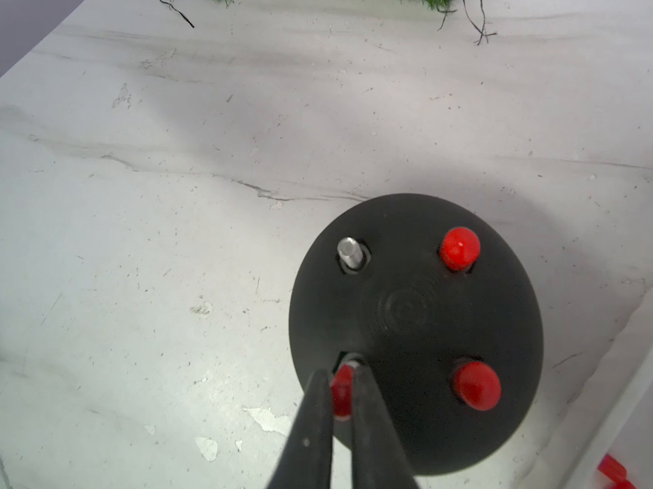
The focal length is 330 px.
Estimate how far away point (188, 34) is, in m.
0.363
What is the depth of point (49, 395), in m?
0.256
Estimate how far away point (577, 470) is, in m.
0.132
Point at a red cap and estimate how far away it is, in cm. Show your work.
Pixel: (459, 251)
Opposite edges: (444, 263), (474, 233)
Span in the image = sqrt((474 - 444)**2 + (263 - 233)**2) = 42 px
Physical span ~ 1.4 cm
Depth = focal length * physical span / span in the image = 330 * 1.4 / 42 = 11.0 cm
